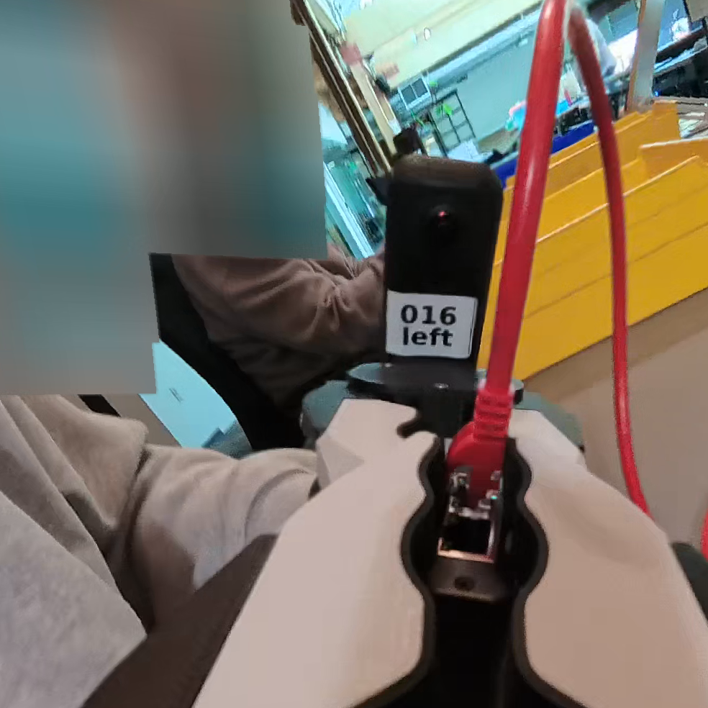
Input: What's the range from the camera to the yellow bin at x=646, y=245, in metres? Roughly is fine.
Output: 0.45 m
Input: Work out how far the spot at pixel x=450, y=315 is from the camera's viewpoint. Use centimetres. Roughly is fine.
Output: 26 cm
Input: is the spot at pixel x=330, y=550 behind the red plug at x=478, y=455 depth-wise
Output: No
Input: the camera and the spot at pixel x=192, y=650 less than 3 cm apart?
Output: No
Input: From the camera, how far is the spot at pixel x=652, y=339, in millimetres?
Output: 428 mm
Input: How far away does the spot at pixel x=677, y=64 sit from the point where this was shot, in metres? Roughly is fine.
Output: 3.85 m
